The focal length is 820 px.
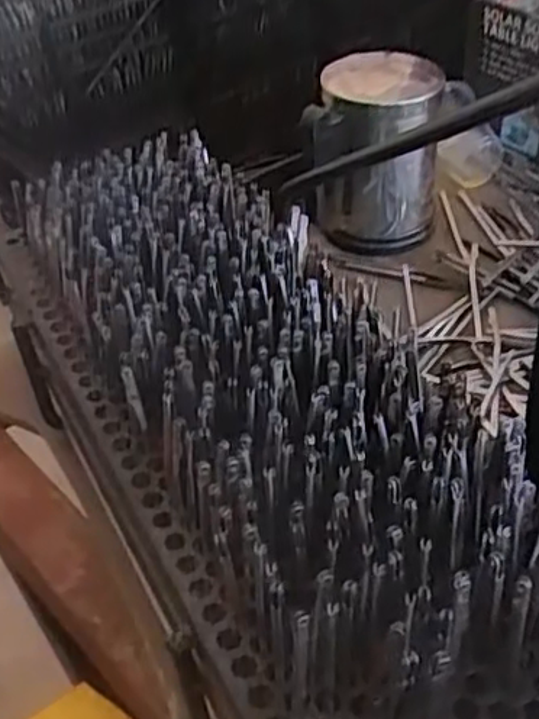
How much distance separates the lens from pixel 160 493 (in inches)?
12.66

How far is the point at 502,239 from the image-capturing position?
0.56m

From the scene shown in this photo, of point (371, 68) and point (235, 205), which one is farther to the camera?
point (371, 68)

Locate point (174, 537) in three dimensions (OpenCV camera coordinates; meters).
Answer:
(-0.036, 0.067, 0.305)

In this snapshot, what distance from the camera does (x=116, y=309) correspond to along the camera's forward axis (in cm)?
35.4

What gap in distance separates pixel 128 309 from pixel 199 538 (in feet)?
0.35

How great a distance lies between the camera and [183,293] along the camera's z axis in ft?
1.19

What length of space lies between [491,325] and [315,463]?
24.7 centimetres

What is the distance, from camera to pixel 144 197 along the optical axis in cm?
42.7

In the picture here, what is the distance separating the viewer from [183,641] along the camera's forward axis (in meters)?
0.28

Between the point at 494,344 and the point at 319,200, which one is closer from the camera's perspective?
the point at 494,344

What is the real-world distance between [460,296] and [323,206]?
106 millimetres

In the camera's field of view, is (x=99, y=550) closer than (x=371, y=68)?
Yes

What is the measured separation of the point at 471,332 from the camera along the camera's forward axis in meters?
0.49

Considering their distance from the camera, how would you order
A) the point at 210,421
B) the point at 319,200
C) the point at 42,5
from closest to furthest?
the point at 210,421
the point at 319,200
the point at 42,5

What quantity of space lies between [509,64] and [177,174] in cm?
30.3

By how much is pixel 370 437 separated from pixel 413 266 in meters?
0.29

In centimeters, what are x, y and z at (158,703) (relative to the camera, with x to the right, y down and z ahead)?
(-5.0, 15.3, 36.0)

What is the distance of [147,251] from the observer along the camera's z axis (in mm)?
415

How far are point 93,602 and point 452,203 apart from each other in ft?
1.25

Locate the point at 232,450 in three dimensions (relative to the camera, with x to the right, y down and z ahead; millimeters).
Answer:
(-13, 32, 285)

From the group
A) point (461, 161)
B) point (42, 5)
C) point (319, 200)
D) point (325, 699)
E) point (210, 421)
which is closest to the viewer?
point (325, 699)

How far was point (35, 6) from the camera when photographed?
40.60 inches
